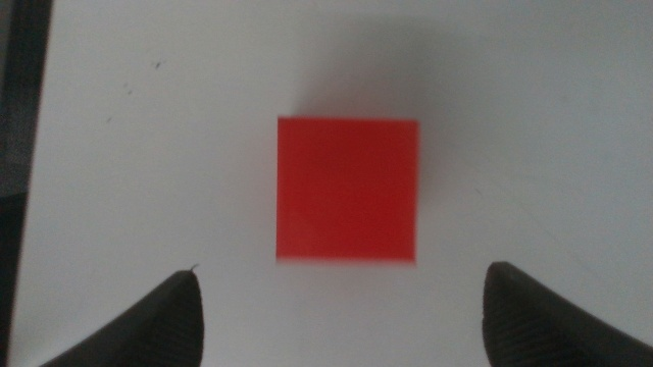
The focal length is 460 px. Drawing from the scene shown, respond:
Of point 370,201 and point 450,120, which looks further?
point 450,120

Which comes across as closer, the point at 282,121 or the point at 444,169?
the point at 282,121

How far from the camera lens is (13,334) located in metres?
0.22

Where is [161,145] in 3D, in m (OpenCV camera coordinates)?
(-0.077, -0.018, 0.209)

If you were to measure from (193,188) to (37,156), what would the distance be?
7.2 cm

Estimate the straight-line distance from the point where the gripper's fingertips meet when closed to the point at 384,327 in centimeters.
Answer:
10.9

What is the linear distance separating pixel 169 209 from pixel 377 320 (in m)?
0.11

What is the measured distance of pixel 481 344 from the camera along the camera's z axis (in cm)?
21.9

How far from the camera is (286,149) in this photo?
0.521 feet

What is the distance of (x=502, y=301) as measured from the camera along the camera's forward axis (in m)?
0.11

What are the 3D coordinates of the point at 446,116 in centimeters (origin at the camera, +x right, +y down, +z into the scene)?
(5.2, -3.1, 21.0)

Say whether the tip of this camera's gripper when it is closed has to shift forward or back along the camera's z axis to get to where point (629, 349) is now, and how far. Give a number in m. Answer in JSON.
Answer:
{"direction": "back", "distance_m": 0.042}

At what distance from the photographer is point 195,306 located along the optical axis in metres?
0.11

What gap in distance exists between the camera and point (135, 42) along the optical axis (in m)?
0.20

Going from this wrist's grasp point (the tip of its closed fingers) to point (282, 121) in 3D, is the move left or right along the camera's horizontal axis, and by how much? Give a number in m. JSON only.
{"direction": "left", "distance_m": 0.021}

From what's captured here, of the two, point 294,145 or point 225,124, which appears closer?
point 294,145

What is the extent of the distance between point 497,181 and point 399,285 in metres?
0.07

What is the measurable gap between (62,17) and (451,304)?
218 millimetres

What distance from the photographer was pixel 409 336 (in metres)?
0.22

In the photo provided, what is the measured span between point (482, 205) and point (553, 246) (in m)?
0.04

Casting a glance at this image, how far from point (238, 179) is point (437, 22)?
4.47 inches

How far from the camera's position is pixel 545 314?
89mm

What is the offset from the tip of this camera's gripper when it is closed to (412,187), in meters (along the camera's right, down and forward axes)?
(0.025, -0.028, 0.044)

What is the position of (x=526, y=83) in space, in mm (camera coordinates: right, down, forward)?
(88, -47, 210)

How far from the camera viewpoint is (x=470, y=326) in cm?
21.9
